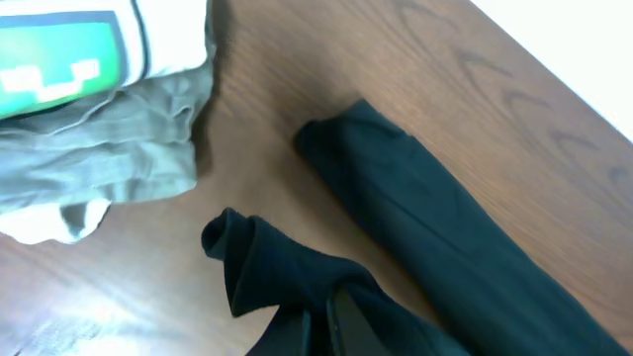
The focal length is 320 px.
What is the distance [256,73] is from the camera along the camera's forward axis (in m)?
0.320

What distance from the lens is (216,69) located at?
30.5 cm

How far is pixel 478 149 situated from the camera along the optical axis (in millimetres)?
414

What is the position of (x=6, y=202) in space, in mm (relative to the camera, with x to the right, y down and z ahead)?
(-185, 14, 188)

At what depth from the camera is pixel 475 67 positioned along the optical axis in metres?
0.440

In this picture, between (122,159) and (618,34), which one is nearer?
(122,159)

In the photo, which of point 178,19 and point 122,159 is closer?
point 178,19

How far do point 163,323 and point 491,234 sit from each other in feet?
1.205

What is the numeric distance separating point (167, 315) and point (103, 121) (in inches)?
6.13

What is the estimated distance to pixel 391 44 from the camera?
0.391m

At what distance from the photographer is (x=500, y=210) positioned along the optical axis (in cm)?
41.0

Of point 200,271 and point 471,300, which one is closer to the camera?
point 200,271

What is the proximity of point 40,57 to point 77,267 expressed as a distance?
0.530 ft

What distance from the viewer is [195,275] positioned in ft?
0.877

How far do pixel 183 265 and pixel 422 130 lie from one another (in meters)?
0.296

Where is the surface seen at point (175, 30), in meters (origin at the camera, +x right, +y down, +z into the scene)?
(-0.086, -0.088, 0.190)

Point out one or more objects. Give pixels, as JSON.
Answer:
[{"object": "bunched black cloth", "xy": [268, 267]}]

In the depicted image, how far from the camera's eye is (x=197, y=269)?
0.268 m
